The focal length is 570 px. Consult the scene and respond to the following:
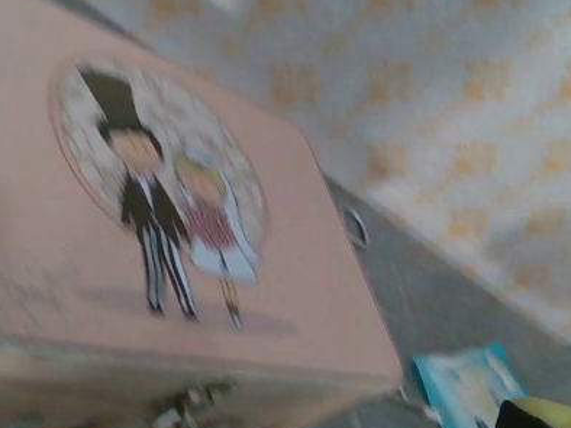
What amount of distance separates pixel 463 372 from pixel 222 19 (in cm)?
37.8

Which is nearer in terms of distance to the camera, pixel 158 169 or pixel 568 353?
pixel 158 169

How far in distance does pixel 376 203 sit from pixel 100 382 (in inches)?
20.02

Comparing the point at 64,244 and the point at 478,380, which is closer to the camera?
the point at 64,244

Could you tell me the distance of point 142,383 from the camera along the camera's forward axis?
0.616 ft

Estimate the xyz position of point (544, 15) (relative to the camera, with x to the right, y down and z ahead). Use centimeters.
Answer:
(22.9, -17.7, 53.5)

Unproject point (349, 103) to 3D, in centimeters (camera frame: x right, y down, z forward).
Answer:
(6.3, -11.0, 58.0)

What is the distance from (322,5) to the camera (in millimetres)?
509

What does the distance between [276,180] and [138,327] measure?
0.473ft

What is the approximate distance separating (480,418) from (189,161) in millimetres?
361

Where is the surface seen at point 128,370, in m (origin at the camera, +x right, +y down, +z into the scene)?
(-0.050, 0.050, 0.175)

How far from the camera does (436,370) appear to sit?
0.49 m

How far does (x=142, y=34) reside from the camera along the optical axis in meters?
0.50

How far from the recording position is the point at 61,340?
0.16 meters

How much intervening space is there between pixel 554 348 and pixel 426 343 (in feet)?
1.14

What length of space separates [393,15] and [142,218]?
1.269ft

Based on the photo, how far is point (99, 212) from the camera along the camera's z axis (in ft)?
0.65

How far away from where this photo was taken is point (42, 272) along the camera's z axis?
16.6cm

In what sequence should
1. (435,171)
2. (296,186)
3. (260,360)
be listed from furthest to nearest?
1. (435,171)
2. (296,186)
3. (260,360)

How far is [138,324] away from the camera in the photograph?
0.18 meters

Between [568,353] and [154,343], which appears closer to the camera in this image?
[154,343]

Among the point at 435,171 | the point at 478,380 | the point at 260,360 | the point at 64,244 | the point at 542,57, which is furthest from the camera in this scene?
the point at 435,171

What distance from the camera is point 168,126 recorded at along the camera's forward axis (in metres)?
0.26
